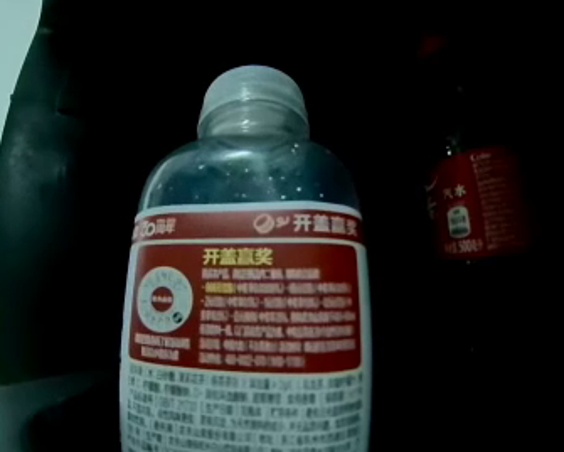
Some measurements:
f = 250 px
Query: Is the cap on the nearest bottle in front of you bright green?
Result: No, it's whitish.
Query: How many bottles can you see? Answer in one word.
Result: Two
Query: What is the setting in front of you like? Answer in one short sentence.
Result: It is a very dark space with a paler area at the left edge.
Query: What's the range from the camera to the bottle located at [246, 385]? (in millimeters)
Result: Somewhere near 64 mm.
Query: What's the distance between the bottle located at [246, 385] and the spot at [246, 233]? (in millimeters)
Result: Roughly 45 mm in a straight line.
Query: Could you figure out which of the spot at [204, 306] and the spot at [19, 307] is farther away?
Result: The spot at [19, 307].
